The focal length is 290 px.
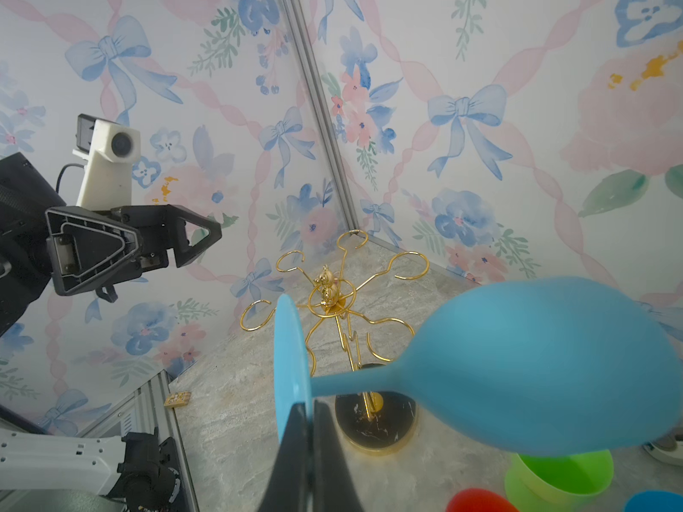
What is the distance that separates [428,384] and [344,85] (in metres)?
0.738

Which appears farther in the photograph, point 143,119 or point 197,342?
point 197,342

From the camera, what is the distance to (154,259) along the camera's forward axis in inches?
11.90

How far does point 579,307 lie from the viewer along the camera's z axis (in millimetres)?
143

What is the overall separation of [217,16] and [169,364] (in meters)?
0.824

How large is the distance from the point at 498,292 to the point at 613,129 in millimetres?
424

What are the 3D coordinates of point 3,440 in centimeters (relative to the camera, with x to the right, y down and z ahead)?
(-46.7, 24.0, 34.2)

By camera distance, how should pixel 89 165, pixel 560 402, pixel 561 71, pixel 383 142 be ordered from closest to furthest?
pixel 560 402 → pixel 89 165 → pixel 561 71 → pixel 383 142

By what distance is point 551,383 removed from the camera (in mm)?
123

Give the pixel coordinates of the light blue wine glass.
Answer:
(542, 367)

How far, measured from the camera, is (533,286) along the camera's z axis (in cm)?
14.9

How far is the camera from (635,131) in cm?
40.4

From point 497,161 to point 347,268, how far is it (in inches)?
18.31

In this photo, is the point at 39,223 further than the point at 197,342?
No

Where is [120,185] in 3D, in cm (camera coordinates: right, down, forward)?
(-22.5, -6.7, 26.7)

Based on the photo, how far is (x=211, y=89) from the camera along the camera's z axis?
0.618 meters

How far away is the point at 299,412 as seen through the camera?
86mm

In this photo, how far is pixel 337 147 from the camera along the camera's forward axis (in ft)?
2.842
